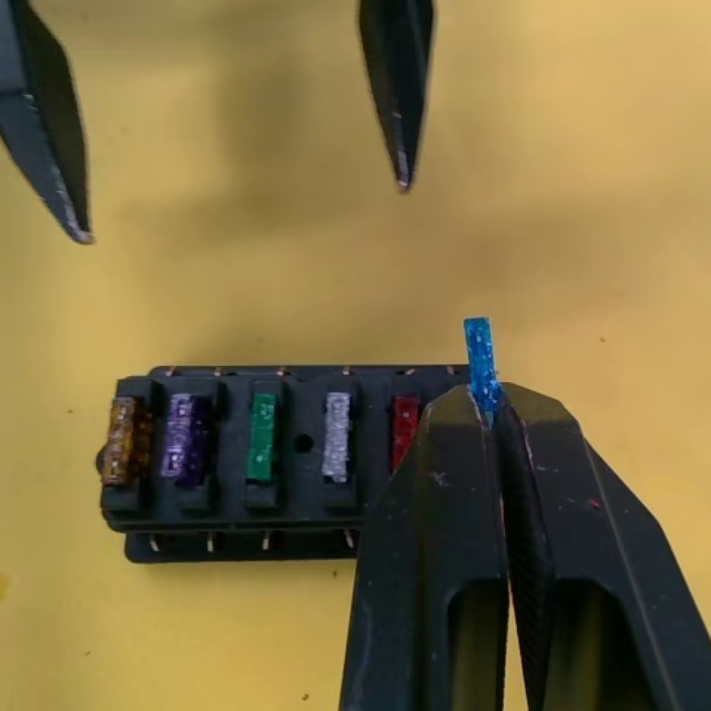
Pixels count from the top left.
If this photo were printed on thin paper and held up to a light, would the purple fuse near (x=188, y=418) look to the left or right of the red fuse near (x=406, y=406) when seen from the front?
Left.
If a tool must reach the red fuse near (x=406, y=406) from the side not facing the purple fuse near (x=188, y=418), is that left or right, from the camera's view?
Right.
